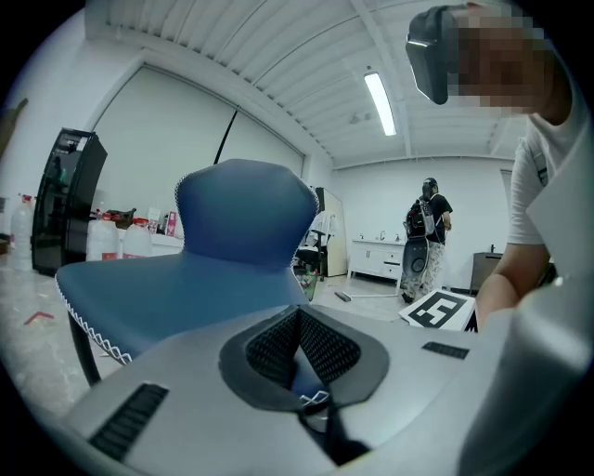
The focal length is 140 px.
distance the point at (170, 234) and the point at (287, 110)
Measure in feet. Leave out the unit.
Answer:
9.3
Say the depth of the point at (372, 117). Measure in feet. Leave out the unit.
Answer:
6.2
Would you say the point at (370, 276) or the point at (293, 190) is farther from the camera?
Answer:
point at (370, 276)
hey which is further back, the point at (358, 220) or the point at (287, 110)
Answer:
point at (358, 220)
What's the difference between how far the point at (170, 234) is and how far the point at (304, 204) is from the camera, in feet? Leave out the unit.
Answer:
2.7
